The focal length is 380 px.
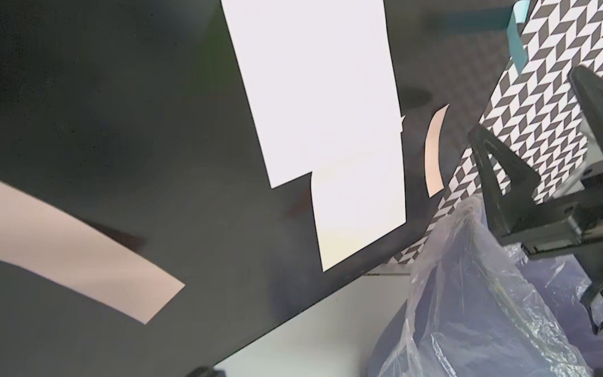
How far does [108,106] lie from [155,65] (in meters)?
0.017

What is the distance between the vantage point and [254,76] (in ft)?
0.492

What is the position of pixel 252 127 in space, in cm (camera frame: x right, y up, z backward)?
(-1.9, 2.4, -16.5)

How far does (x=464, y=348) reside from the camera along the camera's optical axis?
1.071 ft

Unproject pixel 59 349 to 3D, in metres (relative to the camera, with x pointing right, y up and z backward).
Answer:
(-0.087, -0.055, -0.170)

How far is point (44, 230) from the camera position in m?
0.137

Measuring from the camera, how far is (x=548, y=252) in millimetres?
252

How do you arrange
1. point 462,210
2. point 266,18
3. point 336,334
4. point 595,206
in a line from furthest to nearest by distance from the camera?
1. point 336,334
2. point 462,210
3. point 595,206
4. point 266,18

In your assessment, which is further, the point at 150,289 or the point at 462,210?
the point at 462,210

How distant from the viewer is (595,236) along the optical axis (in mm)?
218

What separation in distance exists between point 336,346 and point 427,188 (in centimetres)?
27.7

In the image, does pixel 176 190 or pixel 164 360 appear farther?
pixel 164 360

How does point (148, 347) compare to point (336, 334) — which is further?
point (336, 334)

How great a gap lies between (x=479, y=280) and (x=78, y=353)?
0.280 m

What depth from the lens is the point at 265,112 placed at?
6.47 inches

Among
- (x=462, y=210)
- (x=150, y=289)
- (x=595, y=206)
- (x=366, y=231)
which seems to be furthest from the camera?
(x=462, y=210)

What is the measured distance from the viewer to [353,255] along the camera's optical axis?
1.034 feet

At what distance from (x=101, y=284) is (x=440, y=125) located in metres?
0.240

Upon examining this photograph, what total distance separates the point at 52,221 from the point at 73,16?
0.202ft

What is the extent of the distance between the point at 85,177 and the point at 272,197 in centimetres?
8.4

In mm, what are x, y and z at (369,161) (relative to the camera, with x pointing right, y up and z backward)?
(45, 16, -238)

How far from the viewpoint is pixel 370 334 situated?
1.869 feet

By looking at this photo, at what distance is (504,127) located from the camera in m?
0.524
